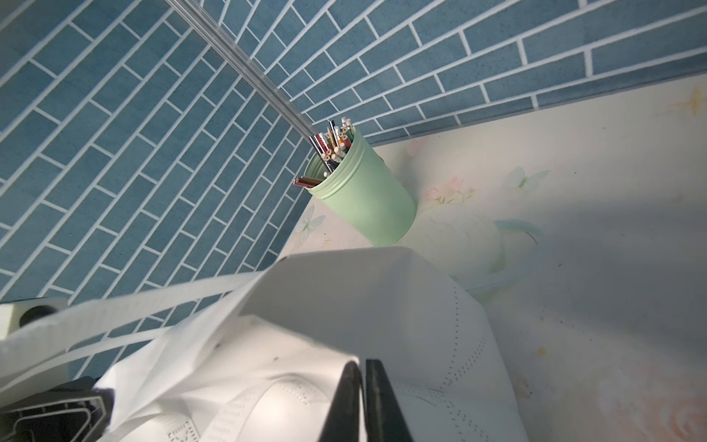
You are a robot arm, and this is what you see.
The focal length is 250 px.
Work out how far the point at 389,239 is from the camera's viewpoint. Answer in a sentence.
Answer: It's about 16.0 inches away.
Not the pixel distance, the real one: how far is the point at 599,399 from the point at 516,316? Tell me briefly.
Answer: Approximately 3.0 inches.
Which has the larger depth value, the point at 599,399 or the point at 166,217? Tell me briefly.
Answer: Looks like the point at 166,217.
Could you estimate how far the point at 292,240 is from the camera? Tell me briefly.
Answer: Depth: 26.1 inches.
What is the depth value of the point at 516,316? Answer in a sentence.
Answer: Its depth is about 9.8 inches.
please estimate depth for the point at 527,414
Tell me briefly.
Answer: Roughly 8.2 inches.
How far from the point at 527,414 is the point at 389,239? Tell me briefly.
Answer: Roughly 10.0 inches.
